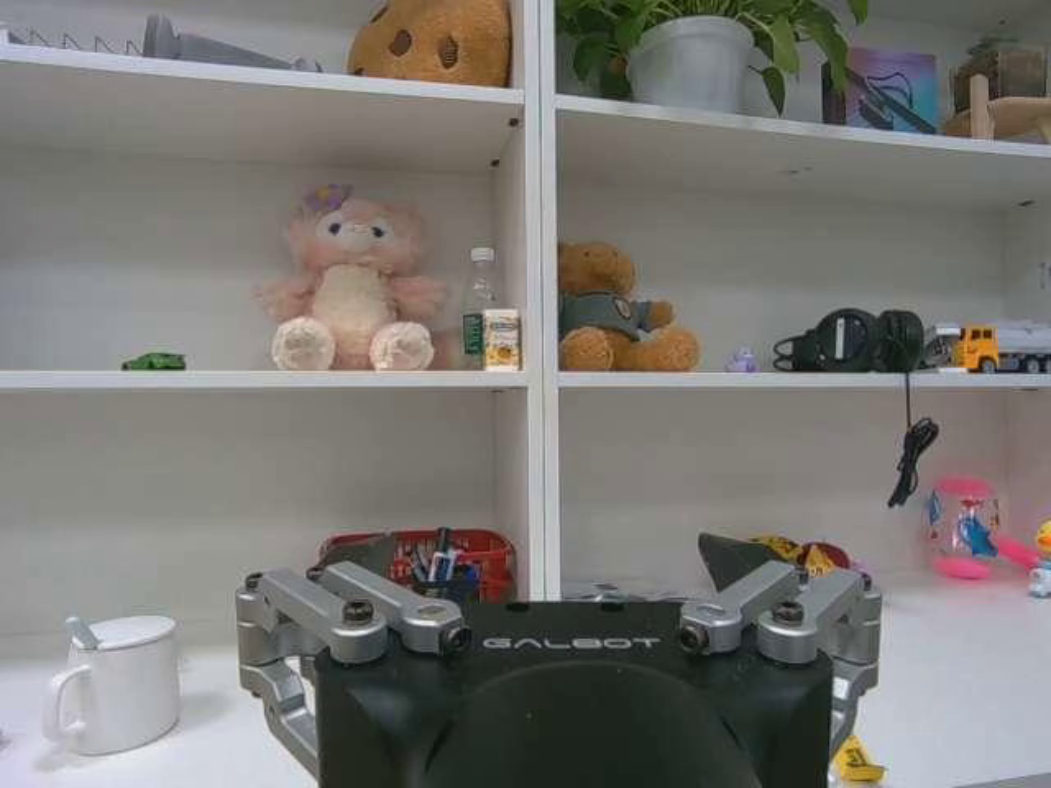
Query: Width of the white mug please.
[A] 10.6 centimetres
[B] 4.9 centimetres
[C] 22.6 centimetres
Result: [A] 10.6 centimetres
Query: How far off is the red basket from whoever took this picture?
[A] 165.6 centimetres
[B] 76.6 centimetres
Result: [B] 76.6 centimetres
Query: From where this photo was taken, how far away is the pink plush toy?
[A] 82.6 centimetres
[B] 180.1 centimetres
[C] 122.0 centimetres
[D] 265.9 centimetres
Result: [A] 82.6 centimetres
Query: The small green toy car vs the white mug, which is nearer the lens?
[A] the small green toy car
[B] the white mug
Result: [B] the white mug
